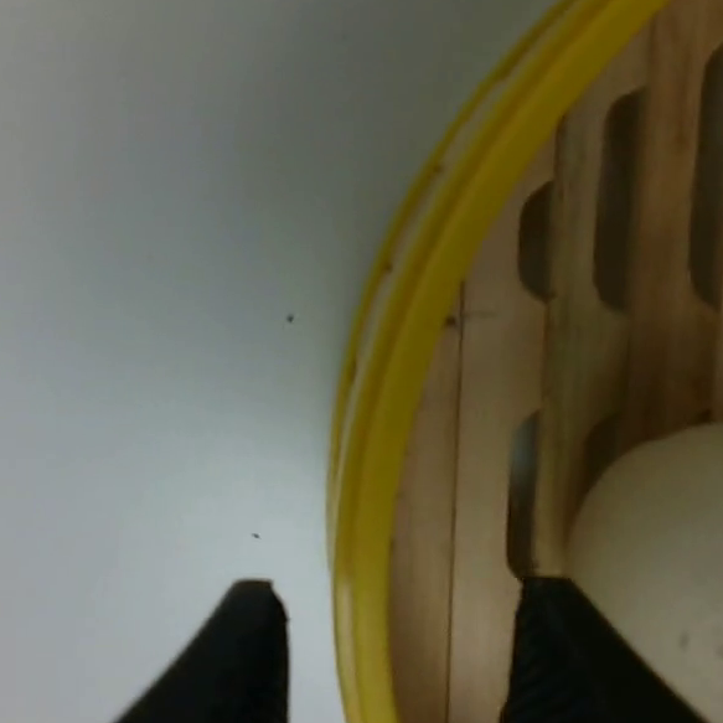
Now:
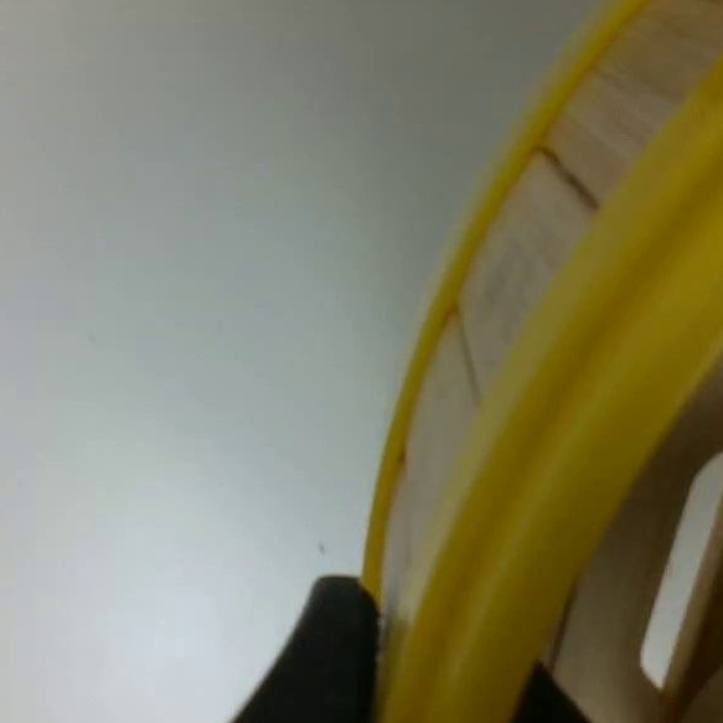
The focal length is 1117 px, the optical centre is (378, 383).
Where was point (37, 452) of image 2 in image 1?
out of view
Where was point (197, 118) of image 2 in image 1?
out of view
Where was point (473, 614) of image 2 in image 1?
on the gripper
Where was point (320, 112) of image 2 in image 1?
out of view
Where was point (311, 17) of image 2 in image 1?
out of view
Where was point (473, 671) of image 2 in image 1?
on the gripper
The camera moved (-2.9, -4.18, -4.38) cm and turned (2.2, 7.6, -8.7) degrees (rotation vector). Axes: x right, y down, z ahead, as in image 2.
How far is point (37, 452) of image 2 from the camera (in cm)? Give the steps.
Match in image 1: out of view, so can't triangulate
Estimated depth: about 22.2 cm
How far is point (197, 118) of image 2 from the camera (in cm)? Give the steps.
Match in image 1: out of view, so can't triangulate
Estimated depth: about 21.5 cm
